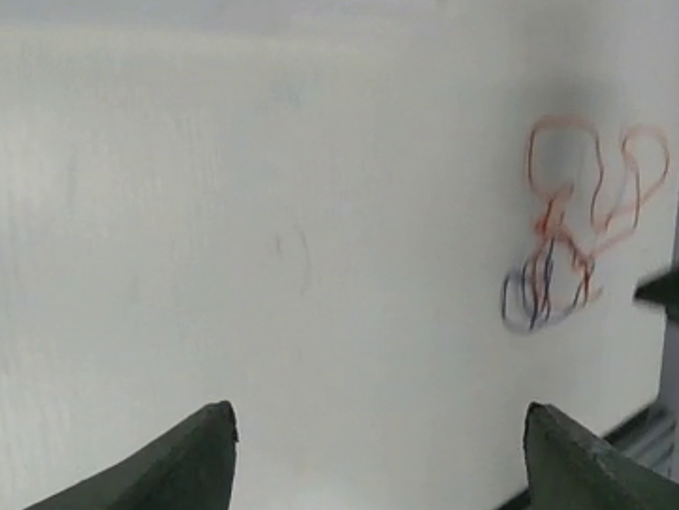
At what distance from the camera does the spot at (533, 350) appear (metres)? 0.550
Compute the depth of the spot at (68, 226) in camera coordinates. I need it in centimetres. 28.8
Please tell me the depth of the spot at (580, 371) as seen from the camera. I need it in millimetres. 614
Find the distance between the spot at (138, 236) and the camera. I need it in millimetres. 309
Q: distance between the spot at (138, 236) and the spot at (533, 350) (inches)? 13.5
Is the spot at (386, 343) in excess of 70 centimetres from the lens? Nope
